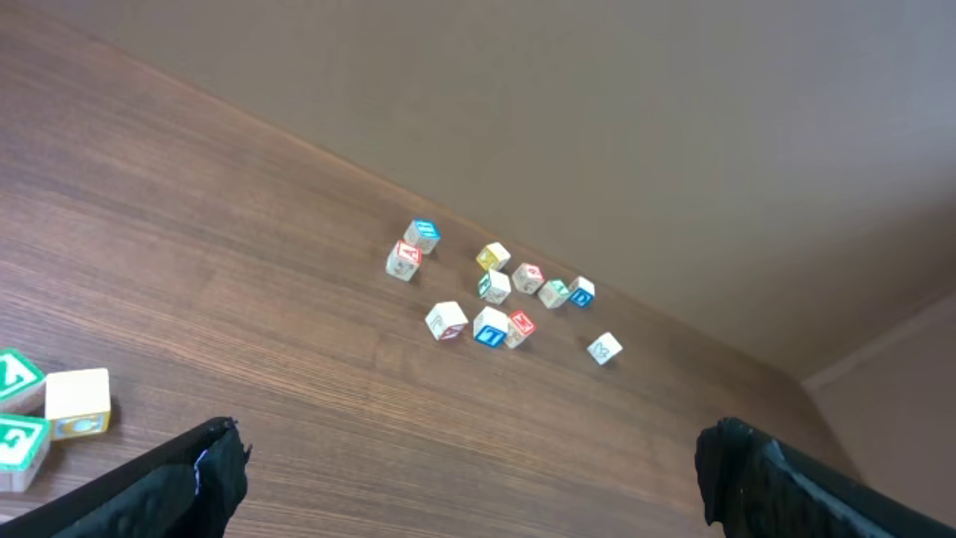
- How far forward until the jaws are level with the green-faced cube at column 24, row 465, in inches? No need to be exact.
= 4
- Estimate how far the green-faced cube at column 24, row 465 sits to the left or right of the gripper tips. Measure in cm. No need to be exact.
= left by 24
